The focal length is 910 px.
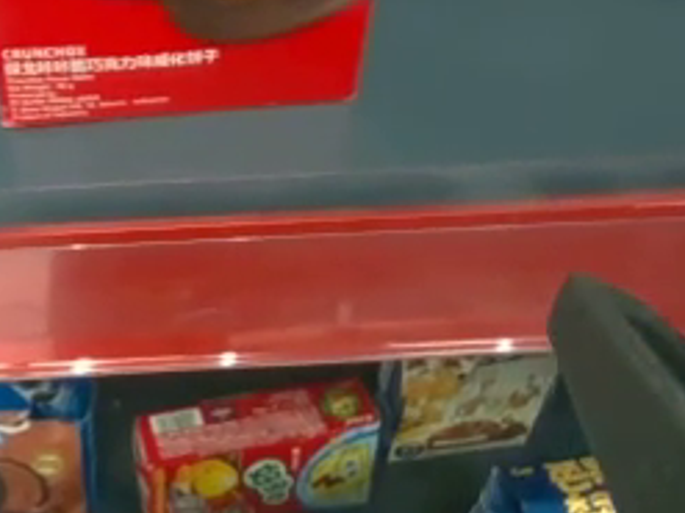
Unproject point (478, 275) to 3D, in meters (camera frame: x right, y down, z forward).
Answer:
(0.036, 0.006, 0.269)

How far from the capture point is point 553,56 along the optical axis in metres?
0.328

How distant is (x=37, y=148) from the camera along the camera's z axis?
0.862 ft

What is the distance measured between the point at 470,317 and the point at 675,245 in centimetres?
6.1

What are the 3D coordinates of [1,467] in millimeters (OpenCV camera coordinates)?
(-224, 140, 565)

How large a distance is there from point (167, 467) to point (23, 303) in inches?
13.27

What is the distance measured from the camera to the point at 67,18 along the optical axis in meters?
0.253

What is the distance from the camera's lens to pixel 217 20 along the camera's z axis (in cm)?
26.6

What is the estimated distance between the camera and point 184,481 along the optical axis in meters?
0.569

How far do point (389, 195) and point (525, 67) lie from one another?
3.07 inches

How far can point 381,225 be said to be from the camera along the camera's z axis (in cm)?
26.1

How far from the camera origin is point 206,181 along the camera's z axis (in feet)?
0.852

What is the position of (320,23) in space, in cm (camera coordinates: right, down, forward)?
(-0.8, -6.7, 27.4)

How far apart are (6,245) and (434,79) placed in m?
0.147

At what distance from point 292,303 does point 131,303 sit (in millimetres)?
45

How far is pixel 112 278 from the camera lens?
247 millimetres

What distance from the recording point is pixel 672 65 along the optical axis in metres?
0.334

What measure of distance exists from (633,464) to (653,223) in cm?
17.6
